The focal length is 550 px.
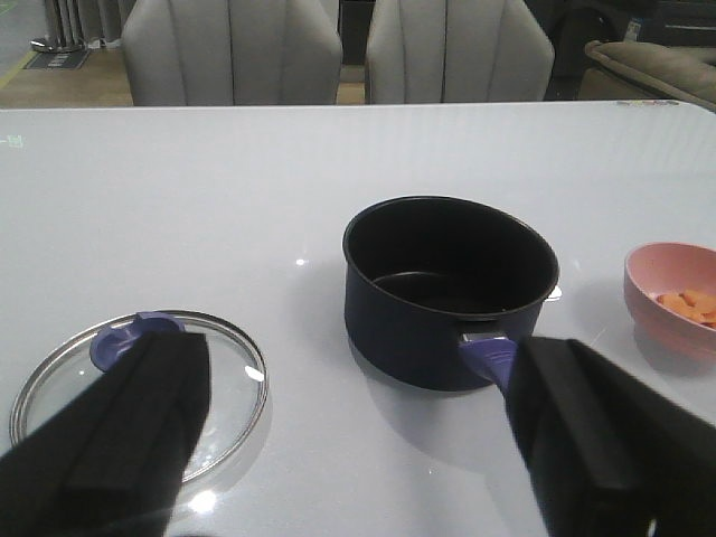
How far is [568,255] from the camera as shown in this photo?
1.936ft

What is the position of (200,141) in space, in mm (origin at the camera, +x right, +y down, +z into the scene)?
(-223, -144, 776)

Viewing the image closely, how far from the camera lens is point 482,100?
1.361 metres

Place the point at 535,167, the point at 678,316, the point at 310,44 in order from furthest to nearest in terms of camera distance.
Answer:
the point at 310,44 → the point at 535,167 → the point at 678,316

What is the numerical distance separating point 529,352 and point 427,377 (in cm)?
32.6

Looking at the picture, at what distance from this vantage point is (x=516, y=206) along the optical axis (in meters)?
0.680

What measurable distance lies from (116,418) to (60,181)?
2.179 ft

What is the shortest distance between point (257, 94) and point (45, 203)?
2.449 feet

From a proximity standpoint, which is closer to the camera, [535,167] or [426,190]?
[426,190]

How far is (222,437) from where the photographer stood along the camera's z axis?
0.381m

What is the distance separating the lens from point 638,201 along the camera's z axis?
70.9cm

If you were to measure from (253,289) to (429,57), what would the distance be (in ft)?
3.203

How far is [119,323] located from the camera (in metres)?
0.459

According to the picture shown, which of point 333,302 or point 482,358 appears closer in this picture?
point 482,358

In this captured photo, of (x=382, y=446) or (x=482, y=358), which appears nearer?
(x=482, y=358)

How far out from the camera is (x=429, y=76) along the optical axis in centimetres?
133.4

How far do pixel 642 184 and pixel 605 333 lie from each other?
35.6 cm

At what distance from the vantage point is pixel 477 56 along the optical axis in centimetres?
132.9

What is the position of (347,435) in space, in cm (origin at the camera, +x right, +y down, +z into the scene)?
(-0.8, 13.5, 38.8)

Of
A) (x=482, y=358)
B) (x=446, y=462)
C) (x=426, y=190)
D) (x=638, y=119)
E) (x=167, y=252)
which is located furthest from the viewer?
(x=638, y=119)

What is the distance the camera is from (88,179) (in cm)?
66.5

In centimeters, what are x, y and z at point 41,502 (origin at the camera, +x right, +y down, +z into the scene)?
(-3.7, 3.0, 6.5)

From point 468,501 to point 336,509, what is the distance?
84mm
